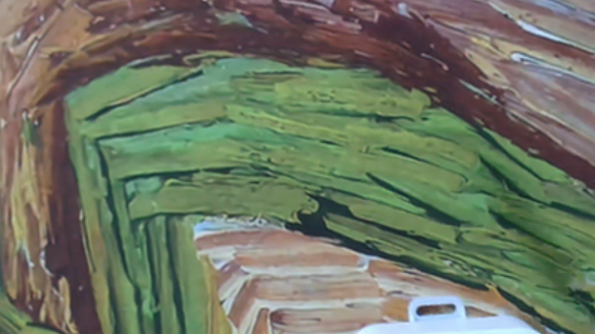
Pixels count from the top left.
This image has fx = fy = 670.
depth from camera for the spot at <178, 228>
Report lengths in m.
0.254 metres
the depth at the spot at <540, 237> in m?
0.249 metres
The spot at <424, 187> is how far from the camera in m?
0.251 metres
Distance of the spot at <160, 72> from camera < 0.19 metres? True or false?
False
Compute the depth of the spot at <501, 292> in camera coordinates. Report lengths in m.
0.249 metres
